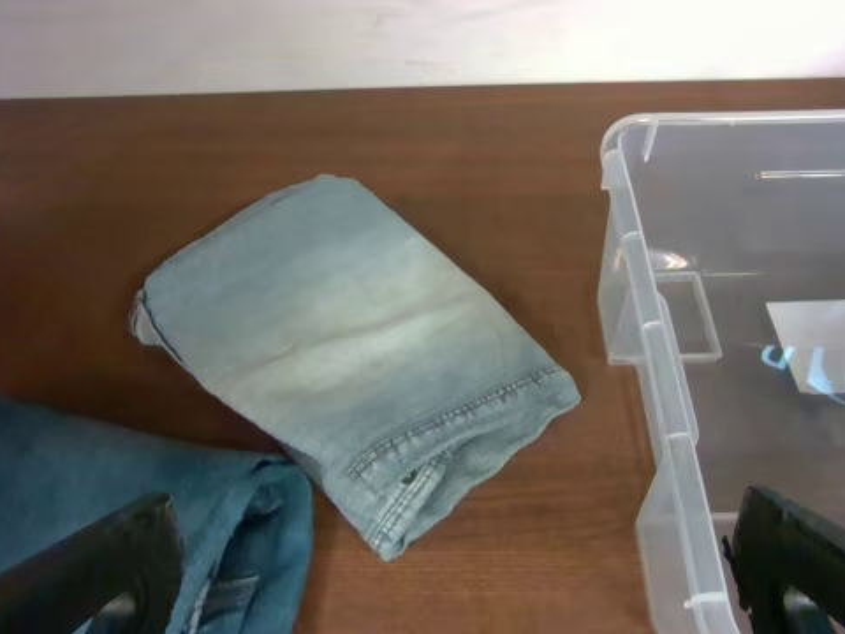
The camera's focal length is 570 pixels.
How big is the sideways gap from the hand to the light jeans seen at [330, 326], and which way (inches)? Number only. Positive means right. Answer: -3.3
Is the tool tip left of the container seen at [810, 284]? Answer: yes
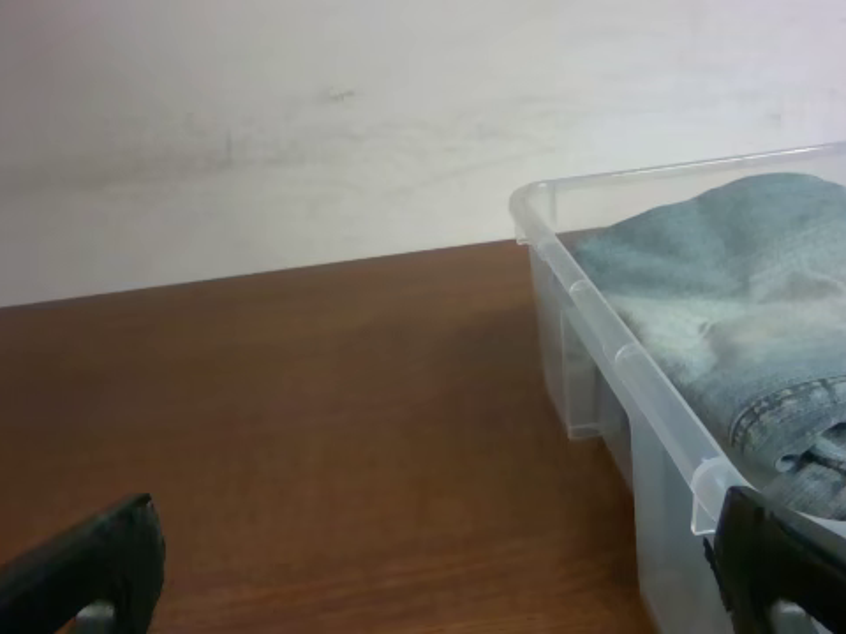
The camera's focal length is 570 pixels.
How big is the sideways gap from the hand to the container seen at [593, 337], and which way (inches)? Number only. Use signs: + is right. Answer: +2.3
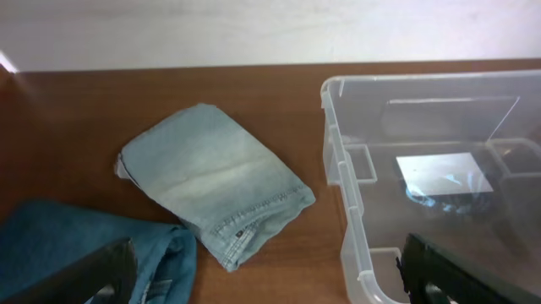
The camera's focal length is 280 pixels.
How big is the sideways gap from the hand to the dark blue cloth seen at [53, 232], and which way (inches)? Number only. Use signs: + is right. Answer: -10.1
